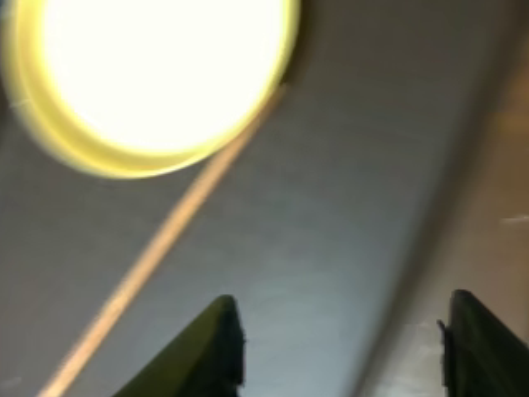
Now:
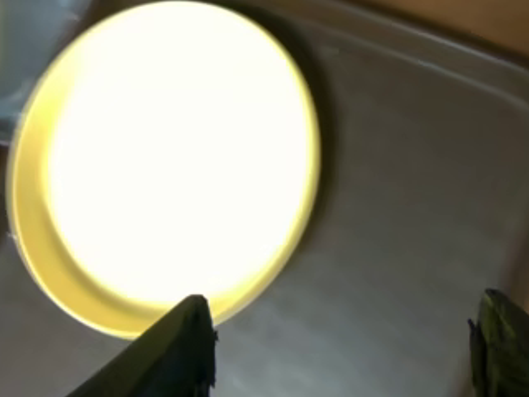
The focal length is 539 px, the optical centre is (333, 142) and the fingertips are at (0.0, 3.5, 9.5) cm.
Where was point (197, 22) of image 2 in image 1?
out of view
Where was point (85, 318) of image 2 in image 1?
[88, 170]
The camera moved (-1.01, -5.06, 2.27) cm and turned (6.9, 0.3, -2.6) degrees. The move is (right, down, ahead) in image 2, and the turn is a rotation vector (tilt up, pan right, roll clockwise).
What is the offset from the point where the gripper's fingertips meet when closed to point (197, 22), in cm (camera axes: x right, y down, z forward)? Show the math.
In image 1: out of view, so can't triangulate
Depth ≈ 31.0 cm
Right of the camera = (x − centre x) × depth / focal length = (197 − 333) × 31.0 / 539 = -7.8 cm
Down from the camera = (y − centre y) × depth / focal length = (22 − 142) × 31.0 / 539 = -6.9 cm
Offset = (right, down, depth) − fingertips = (-7.8, -6.9, 31.0) − (0.0, 3.5, 9.5) = (-7.8, -10.4, 21.5) cm
If I closed now, would that point be between the fingertips? no
